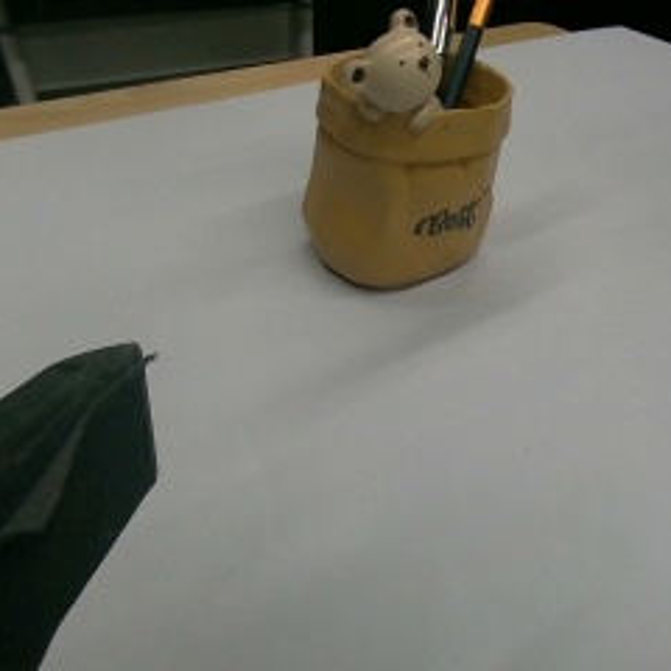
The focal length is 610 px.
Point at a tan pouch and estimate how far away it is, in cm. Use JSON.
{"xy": [398, 188], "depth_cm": 22.9}
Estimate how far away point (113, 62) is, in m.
1.537
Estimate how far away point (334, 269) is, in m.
0.265
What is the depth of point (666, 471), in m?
0.203
